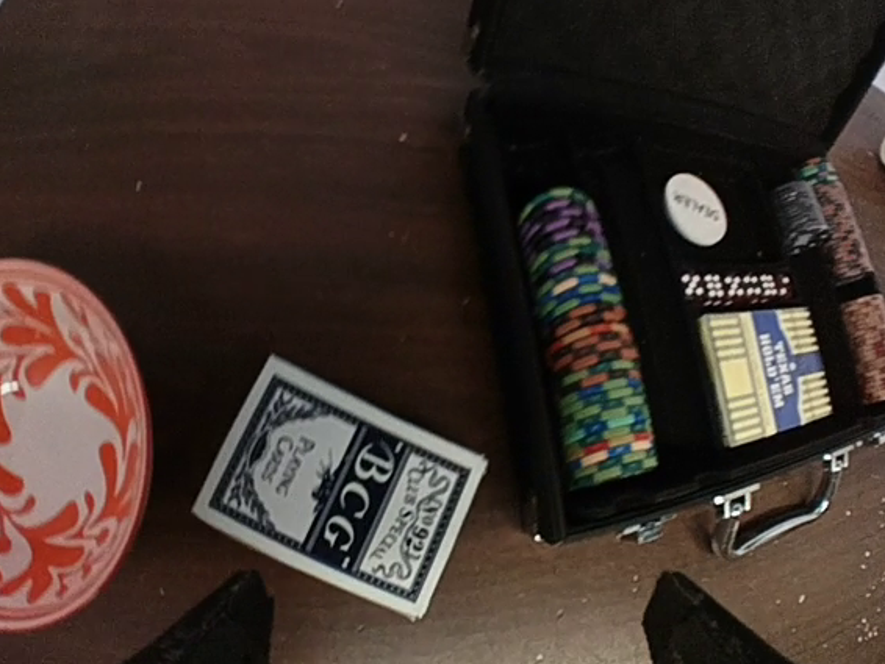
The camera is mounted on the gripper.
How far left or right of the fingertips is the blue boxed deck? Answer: Left by 0.041 meters
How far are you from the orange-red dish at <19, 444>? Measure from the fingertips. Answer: ~0.177 meters
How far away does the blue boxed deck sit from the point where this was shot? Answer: ~0.177 meters
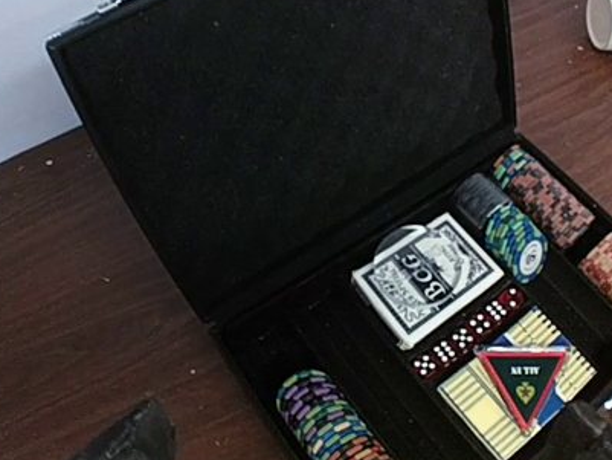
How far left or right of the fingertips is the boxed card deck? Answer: Right by 0.046 meters
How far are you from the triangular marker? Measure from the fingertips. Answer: ~0.249 meters
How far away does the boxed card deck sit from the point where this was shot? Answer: ~0.346 meters
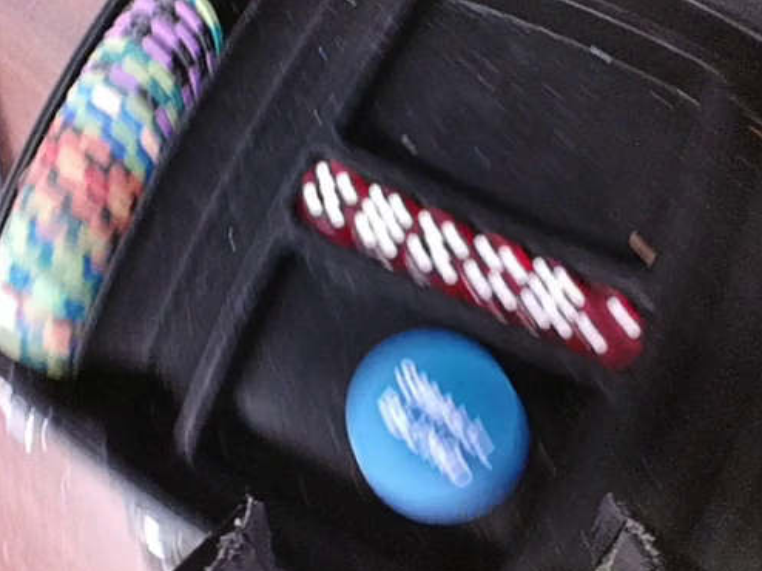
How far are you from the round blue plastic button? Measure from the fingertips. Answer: ~0.045 meters
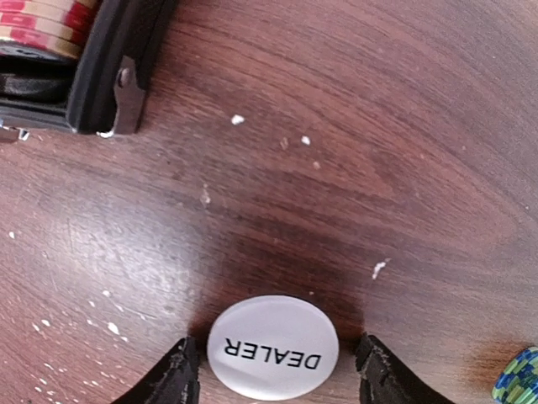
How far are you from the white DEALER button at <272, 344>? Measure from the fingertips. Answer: ~0.010 meters
